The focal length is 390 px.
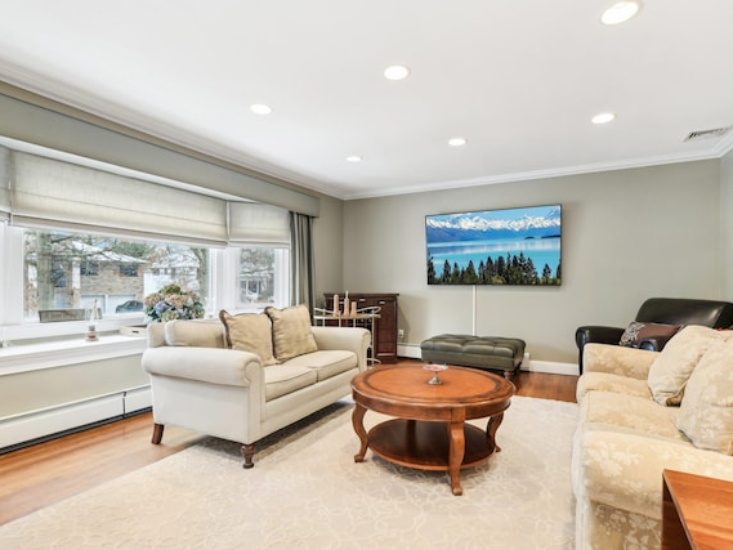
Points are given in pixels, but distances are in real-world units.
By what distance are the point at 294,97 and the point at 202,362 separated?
1.91 metres

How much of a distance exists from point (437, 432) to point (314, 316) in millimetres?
2882

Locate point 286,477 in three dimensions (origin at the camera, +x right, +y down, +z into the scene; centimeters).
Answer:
(-46, 116, 226)

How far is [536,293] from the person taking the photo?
189 inches

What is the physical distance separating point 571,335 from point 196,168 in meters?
4.46

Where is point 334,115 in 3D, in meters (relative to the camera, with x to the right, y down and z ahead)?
(-0.26, -1.26, 3.12)

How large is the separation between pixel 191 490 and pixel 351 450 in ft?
3.16

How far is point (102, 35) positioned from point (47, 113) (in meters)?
0.93

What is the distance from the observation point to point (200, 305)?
3.82 meters

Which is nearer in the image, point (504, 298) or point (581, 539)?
point (581, 539)

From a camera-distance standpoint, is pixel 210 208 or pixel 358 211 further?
pixel 358 211

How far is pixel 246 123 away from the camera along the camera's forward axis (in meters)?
3.27

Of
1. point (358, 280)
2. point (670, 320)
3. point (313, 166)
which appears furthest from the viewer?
point (358, 280)

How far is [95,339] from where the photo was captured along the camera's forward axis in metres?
3.27

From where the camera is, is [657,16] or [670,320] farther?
[670,320]

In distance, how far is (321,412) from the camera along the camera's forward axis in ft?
11.1

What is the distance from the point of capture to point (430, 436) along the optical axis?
2563 millimetres

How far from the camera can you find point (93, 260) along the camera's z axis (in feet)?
11.7

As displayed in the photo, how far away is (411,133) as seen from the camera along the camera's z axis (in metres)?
3.51

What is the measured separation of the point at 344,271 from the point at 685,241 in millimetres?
4192

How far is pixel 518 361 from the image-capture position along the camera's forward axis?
4.40 metres

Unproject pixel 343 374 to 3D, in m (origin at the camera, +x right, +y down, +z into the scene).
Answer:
(-0.20, 0.85, 3.39)

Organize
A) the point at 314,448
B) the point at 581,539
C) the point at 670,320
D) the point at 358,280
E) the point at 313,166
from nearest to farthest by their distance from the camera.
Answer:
1. the point at 581,539
2. the point at 314,448
3. the point at 670,320
4. the point at 313,166
5. the point at 358,280
